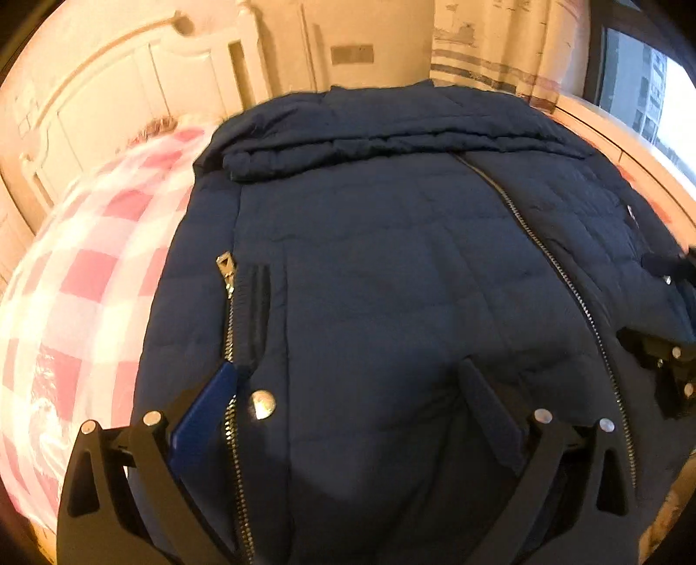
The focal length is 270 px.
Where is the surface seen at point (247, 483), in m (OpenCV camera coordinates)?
(-0.040, 0.080, 0.081)

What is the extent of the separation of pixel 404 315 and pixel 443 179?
12.4 cm

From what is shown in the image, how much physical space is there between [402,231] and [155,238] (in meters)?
0.225

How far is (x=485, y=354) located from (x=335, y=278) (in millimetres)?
81

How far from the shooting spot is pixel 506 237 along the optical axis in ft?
0.461

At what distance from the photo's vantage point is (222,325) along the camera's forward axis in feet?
0.423

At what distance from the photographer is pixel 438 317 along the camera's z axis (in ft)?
0.377

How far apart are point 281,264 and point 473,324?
0.104 metres

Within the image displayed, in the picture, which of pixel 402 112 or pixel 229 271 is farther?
pixel 402 112

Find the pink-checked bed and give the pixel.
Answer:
(87, 270)

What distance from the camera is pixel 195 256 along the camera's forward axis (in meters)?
0.159

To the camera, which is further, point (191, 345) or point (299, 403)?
point (191, 345)

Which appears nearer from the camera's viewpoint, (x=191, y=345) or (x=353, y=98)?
(x=191, y=345)

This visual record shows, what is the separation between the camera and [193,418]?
0.070 metres

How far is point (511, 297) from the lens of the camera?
0.380ft

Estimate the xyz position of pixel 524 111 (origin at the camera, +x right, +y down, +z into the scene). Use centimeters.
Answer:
(22.0, -21.6, 22.4)

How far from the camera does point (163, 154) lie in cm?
31.0

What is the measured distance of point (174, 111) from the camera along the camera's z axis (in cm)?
76.4
